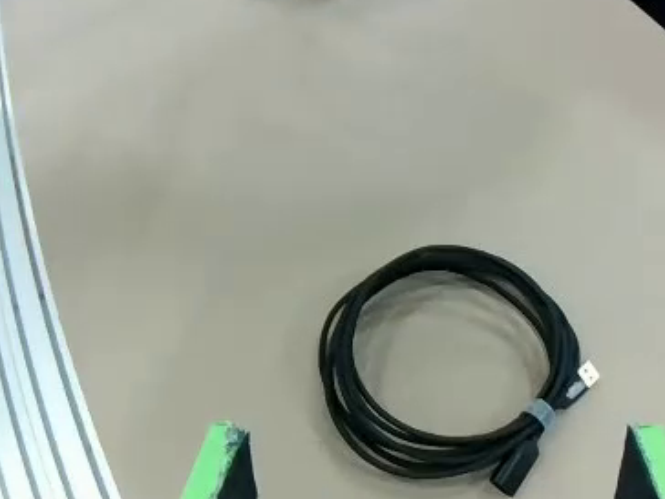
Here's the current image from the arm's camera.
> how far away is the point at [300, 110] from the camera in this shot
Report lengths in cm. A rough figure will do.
That's 52 cm.
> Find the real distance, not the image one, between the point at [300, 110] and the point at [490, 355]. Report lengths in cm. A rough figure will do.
It's about 25 cm.
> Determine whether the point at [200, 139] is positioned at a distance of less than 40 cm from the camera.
No
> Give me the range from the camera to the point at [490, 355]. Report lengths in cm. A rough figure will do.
Close to 40 cm.
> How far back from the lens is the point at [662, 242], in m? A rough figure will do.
The depth is 0.44 m.
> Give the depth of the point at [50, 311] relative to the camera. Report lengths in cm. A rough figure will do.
59 cm, roughly.
